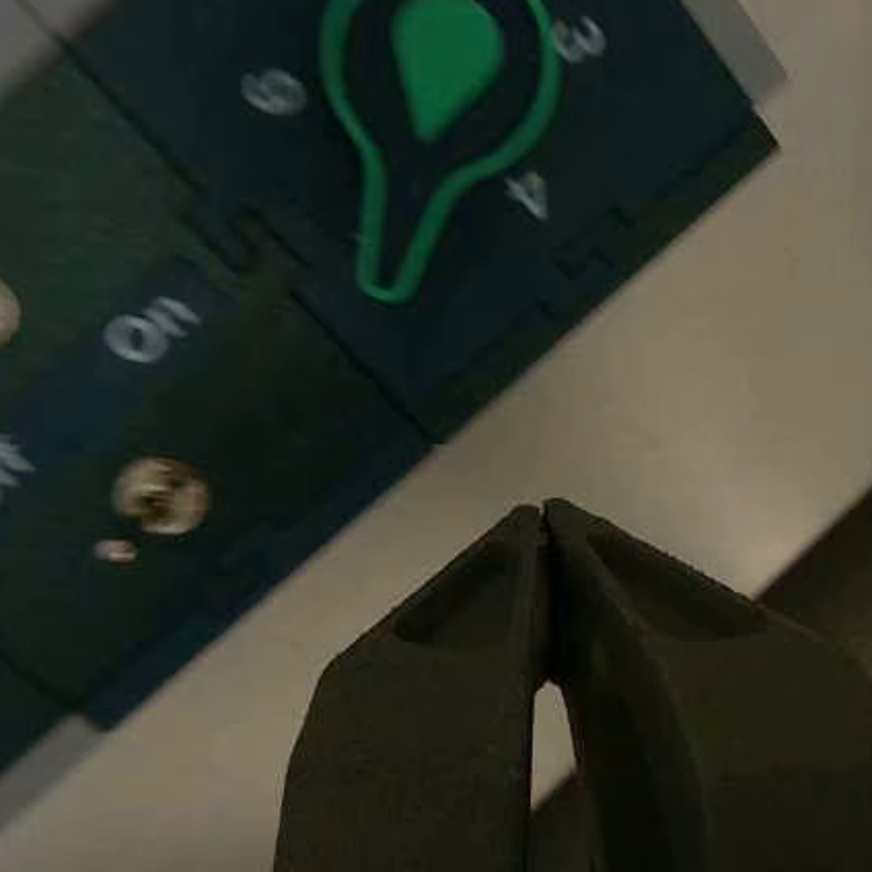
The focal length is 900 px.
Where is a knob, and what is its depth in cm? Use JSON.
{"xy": [439, 58], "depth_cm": 15.7}
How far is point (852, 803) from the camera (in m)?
0.07
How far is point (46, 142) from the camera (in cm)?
17.0
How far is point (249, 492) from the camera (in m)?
0.19
